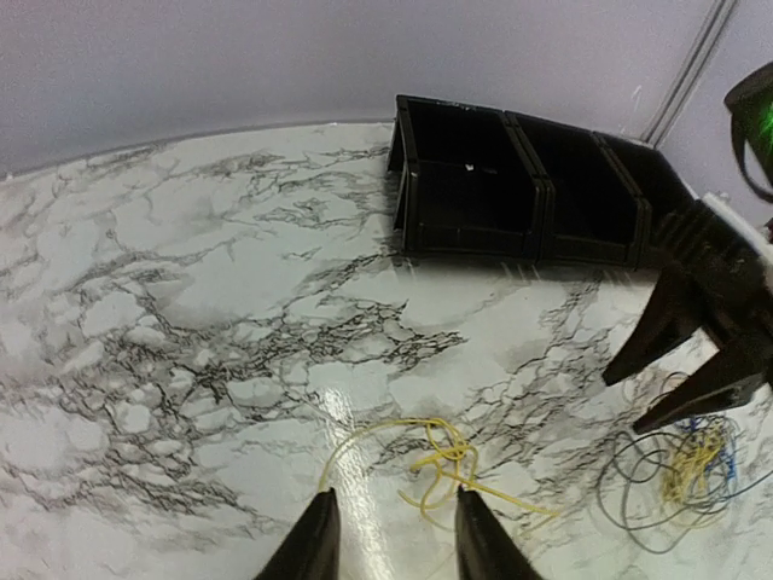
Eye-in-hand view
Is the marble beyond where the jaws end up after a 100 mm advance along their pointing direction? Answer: Yep
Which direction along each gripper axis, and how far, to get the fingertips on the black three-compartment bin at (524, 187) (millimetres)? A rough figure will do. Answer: right 116, up 33 and forward 296
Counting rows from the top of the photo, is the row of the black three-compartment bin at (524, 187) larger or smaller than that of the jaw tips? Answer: Smaller
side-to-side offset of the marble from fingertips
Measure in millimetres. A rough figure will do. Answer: left 141
